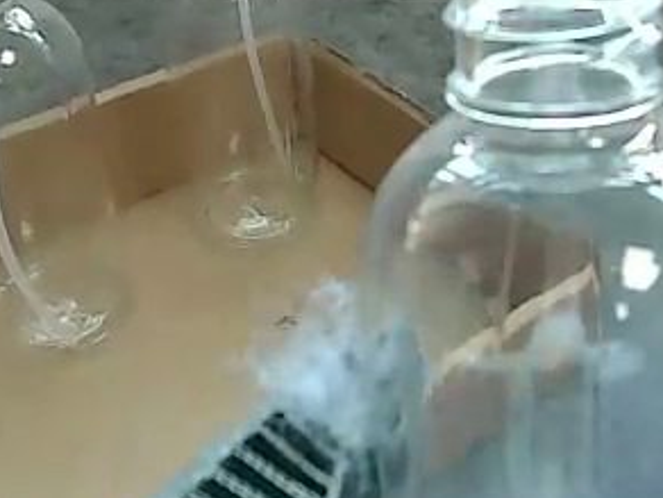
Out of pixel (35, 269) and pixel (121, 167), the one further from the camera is pixel (121, 167).
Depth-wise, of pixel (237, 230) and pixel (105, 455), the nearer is pixel (105, 455).
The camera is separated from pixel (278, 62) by 290 mm.
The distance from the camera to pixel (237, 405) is 279 mm.
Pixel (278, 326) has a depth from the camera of 301 mm.
